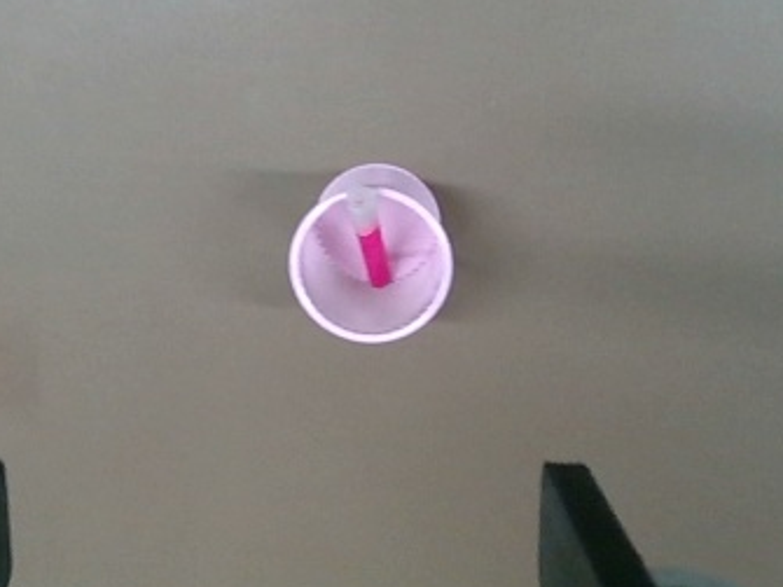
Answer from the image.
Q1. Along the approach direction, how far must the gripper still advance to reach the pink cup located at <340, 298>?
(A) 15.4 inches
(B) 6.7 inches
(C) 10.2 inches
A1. A

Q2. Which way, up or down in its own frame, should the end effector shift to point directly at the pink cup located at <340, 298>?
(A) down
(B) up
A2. A

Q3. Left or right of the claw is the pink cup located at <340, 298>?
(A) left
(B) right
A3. B

